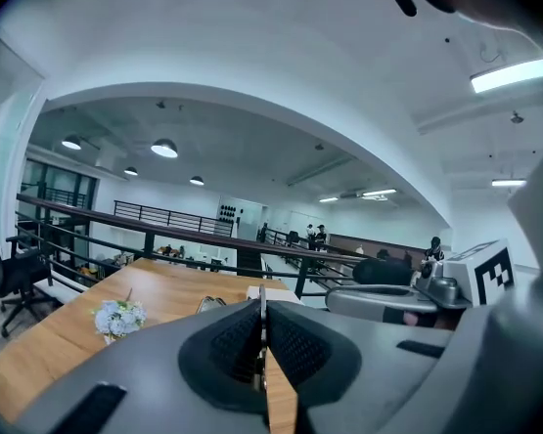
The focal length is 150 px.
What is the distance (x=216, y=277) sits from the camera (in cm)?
84.6

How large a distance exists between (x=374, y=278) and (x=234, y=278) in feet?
2.694

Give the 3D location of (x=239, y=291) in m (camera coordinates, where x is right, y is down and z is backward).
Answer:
(-0.175, 0.410, -0.737)

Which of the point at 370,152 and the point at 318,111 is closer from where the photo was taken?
the point at 318,111

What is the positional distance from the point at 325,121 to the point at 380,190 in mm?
4369

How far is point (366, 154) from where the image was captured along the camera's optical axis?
4.965 ft

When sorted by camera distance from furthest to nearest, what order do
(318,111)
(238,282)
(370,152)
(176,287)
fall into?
(370,152) > (318,111) > (238,282) > (176,287)

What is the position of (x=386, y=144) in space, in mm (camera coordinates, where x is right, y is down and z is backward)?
(1507, -975, -1583)

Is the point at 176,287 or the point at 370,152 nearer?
the point at 176,287

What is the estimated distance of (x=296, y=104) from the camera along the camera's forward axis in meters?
1.176

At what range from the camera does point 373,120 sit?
4.986 ft

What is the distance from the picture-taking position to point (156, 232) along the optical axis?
0.895 meters

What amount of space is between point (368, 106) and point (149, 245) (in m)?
2.801

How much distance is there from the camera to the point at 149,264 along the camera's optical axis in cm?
71.9

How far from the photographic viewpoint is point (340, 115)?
1336mm

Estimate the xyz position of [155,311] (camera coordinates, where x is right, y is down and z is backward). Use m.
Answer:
(-0.421, 0.336, -0.383)

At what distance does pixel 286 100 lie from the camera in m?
1.144

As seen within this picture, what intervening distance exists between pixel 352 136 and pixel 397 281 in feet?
4.751

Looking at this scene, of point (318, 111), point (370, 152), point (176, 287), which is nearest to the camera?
point (176, 287)

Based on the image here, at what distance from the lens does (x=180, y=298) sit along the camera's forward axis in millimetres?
516

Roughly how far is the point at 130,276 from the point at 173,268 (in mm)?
280

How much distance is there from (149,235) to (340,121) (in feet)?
6.599
